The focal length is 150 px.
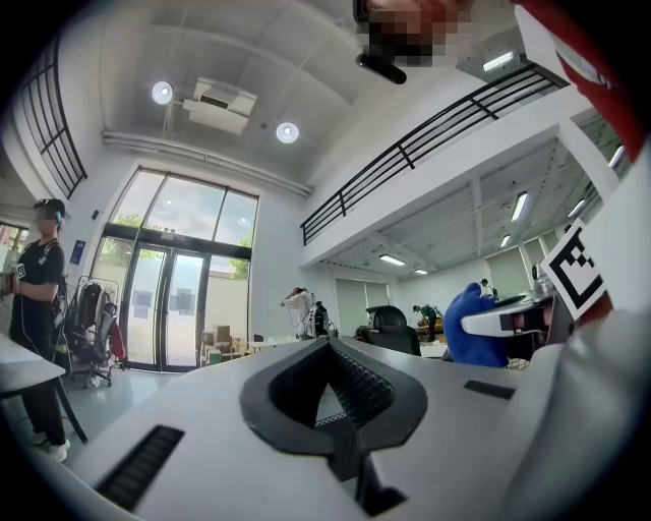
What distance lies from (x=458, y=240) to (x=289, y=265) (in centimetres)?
444.6

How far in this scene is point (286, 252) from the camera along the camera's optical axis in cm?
371.0

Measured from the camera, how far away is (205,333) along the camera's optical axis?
2.060m

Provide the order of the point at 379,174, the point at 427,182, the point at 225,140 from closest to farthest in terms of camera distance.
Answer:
the point at 427,182
the point at 379,174
the point at 225,140

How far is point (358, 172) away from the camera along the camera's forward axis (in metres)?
2.854

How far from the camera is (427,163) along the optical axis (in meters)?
1.644

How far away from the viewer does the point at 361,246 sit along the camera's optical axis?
3528 mm

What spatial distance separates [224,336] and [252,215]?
9.662ft

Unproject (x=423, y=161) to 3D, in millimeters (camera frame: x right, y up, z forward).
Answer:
(1521, 1578, 1930)

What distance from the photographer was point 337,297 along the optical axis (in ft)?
14.563

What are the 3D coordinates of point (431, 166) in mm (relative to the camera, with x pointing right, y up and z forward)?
(1384, 1257, 1606)

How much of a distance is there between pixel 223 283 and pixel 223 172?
2798mm

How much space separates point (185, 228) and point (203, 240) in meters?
0.515

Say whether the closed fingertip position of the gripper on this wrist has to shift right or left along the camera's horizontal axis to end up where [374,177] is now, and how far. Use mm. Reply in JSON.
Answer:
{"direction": "right", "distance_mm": 881}

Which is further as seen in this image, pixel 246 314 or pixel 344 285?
pixel 344 285

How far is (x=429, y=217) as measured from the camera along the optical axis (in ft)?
8.262

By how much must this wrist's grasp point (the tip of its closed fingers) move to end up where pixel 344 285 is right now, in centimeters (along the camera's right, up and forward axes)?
(54.4, -70.1, 465.9)

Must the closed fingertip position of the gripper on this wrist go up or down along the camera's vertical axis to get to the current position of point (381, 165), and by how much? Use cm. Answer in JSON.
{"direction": "up", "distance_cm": 176.1}

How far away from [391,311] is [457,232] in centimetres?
353.1

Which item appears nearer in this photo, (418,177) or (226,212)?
(418,177)

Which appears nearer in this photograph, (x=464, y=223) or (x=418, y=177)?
(x=418, y=177)

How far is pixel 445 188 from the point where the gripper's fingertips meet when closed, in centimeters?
230.7

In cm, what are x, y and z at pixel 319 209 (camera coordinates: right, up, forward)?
(-16.6, 127.6, 362.2)

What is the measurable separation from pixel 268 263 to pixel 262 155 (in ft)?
10.548

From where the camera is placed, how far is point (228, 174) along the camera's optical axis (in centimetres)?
324.2

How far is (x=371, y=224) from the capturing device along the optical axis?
2.311 m

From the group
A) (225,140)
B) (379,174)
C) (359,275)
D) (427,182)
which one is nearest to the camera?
(427,182)
